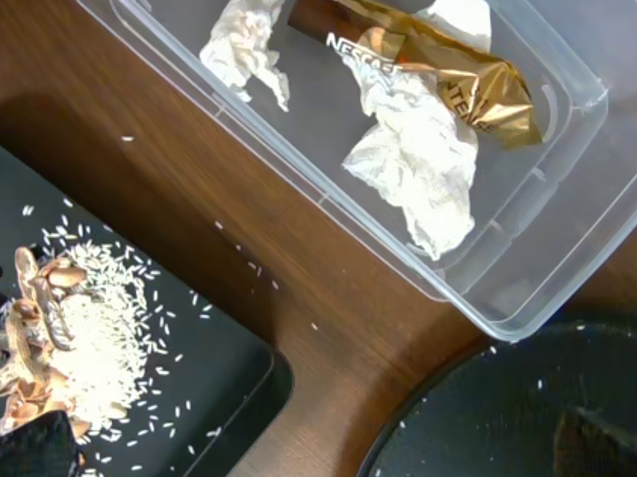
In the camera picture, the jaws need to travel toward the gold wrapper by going up.
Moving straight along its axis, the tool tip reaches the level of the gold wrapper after 239 mm.
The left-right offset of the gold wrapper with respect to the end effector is 31 mm right.
